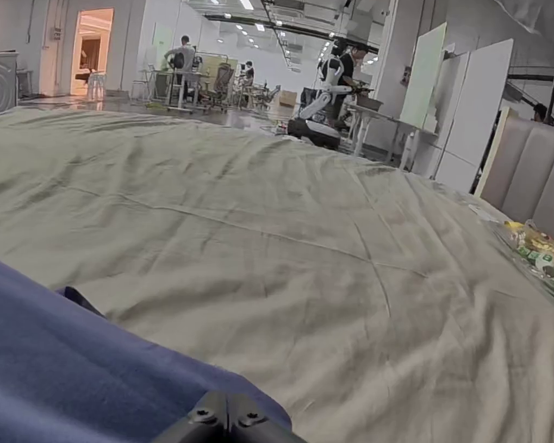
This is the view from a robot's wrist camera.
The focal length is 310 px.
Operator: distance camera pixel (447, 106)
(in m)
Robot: Its depth is about 3.258 m.
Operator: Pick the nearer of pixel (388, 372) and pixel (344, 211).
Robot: pixel (388, 372)
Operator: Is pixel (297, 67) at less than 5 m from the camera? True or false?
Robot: False
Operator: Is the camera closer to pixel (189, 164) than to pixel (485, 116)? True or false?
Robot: True
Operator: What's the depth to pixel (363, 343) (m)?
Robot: Roughly 0.203 m.
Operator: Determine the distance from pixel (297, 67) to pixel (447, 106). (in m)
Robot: About 4.339 m, straight-line.
